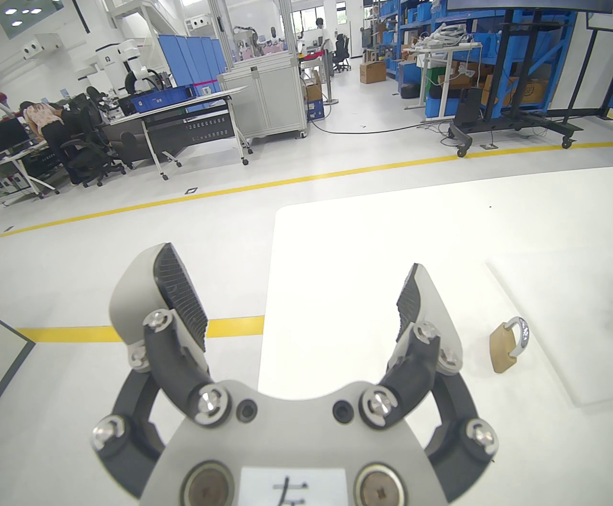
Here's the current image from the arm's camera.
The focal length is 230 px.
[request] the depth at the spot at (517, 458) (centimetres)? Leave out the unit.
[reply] 18.3
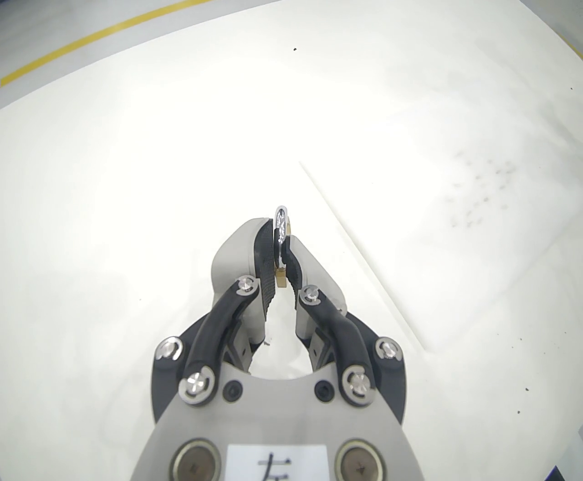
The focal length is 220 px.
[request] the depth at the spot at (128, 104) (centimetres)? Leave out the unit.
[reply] 20.9
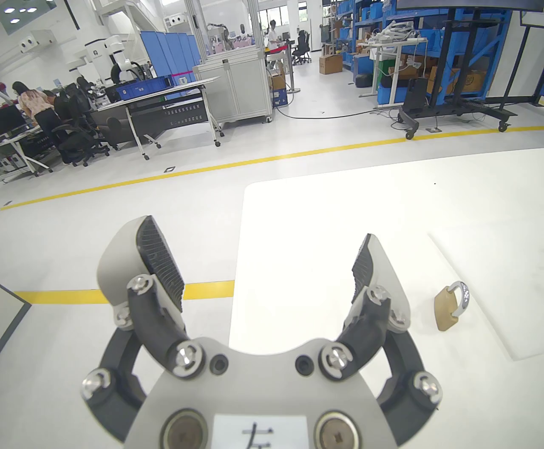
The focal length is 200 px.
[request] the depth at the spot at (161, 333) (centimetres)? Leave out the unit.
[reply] 6.7
